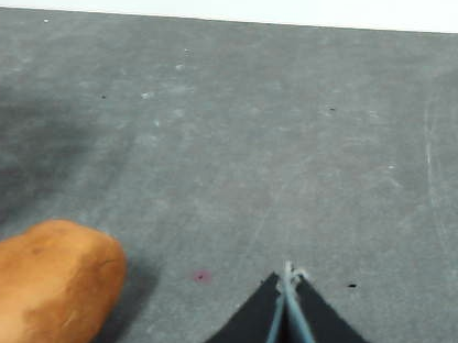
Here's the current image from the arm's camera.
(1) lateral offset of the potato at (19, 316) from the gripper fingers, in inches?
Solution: Approximately 4.4 in left.
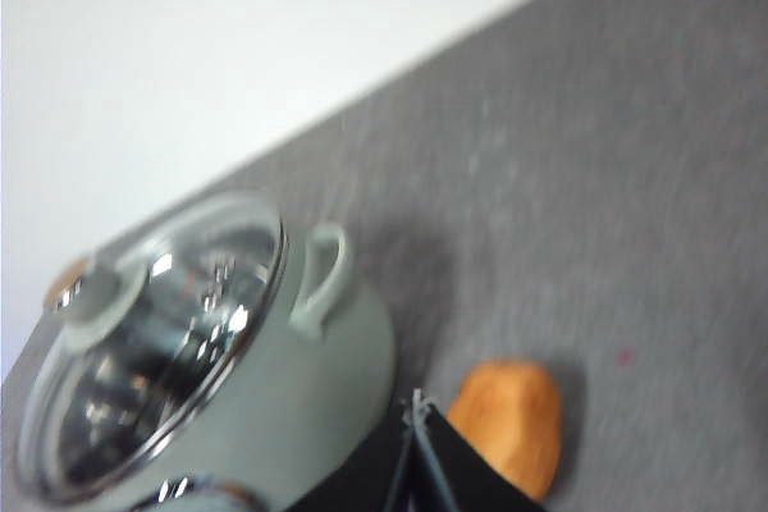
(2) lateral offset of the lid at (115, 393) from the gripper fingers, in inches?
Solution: Approximately 8.7 in left.
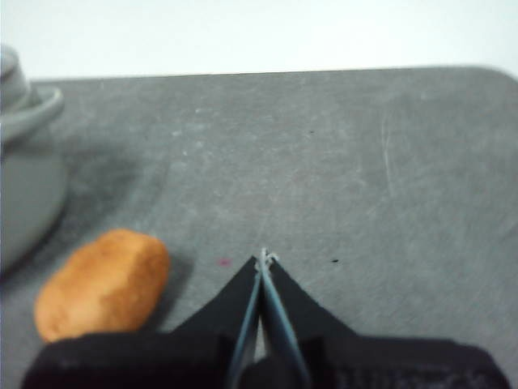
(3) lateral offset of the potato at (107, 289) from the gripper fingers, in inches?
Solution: Approximately 3.7 in left.
